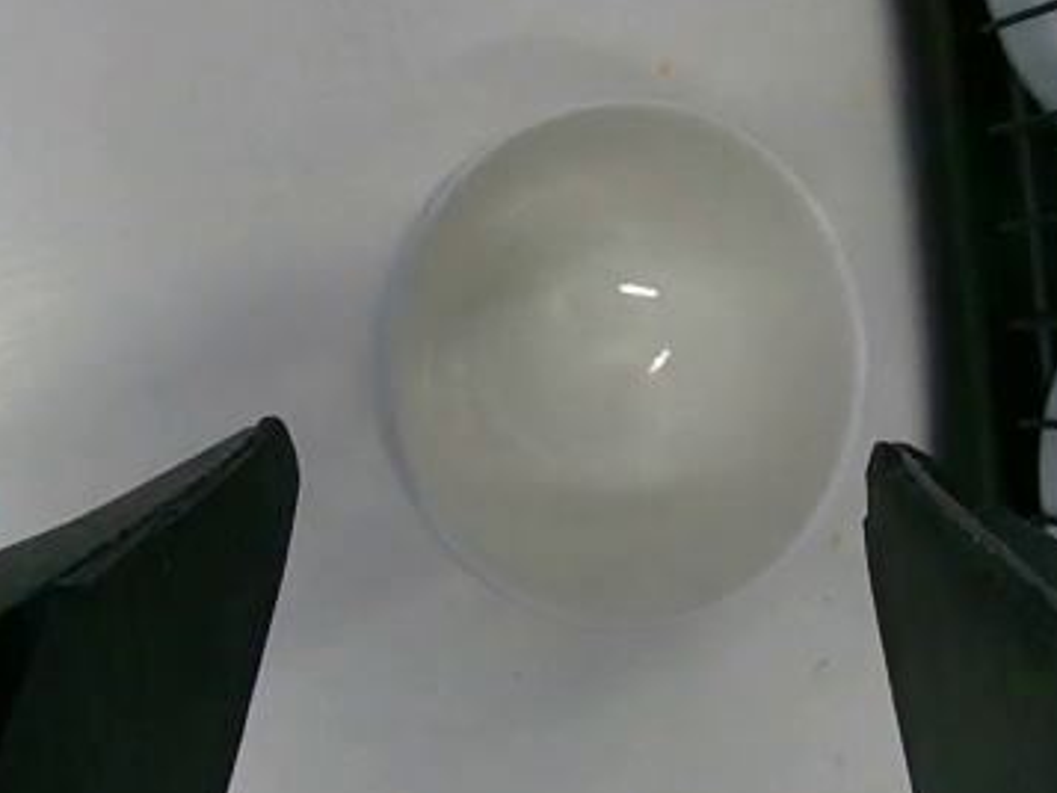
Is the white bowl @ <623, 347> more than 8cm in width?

yes

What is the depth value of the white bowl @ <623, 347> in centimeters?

30.2cm

